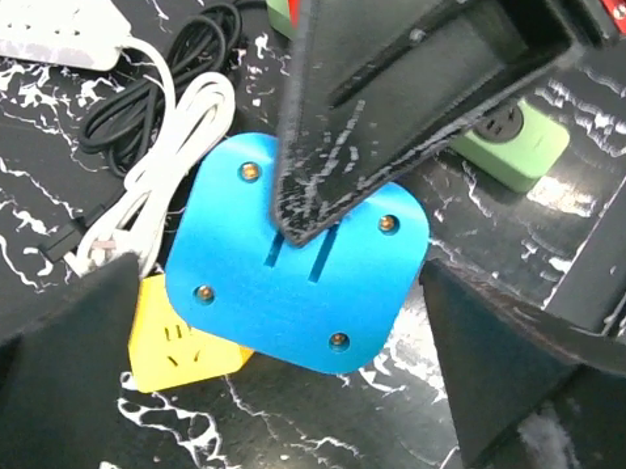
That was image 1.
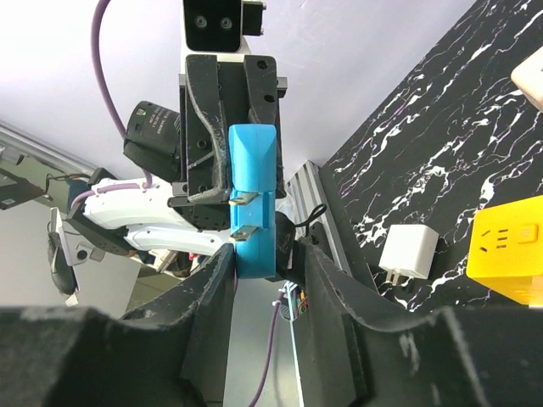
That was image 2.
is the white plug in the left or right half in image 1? left
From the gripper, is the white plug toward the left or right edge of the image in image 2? right
